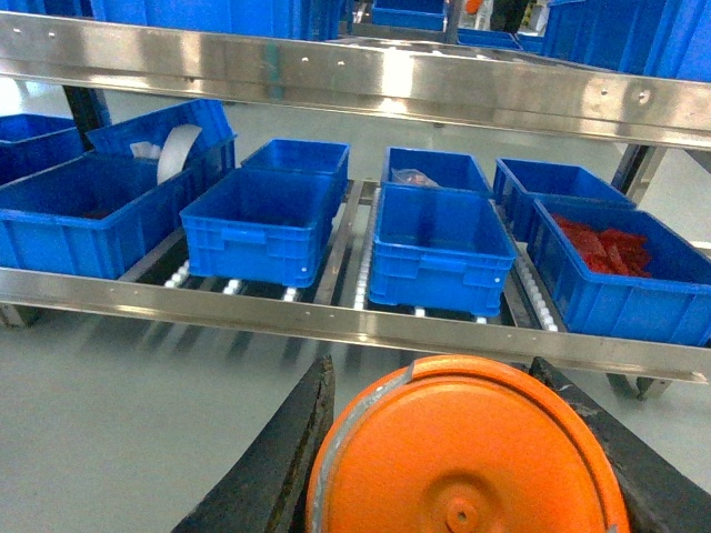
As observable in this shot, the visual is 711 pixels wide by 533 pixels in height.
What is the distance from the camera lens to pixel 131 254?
1.107m

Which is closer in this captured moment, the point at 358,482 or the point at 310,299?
the point at 358,482

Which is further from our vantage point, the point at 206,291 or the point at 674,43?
the point at 206,291

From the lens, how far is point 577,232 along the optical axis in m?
1.294

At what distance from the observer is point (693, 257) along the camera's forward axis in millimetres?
1101

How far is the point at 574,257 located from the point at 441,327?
1.148 feet

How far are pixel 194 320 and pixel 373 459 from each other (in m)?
1.081

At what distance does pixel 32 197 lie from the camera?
3.904 feet

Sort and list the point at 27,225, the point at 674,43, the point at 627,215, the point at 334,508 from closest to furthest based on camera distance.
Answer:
the point at 334,508 < the point at 674,43 < the point at 27,225 < the point at 627,215

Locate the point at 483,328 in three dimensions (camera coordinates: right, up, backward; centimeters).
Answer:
(27.7, -12.1, -101.1)

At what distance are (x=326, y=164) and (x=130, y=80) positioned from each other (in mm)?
1077

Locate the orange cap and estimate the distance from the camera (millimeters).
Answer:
(467, 454), 64 millimeters

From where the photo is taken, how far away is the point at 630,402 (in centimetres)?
132.7

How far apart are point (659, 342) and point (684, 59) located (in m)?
0.619

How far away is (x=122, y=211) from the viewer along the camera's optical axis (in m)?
1.030

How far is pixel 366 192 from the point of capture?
6.063 feet

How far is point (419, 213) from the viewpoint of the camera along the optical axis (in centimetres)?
138.1

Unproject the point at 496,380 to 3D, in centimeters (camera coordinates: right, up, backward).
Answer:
(2.5, -2.0, -8.3)
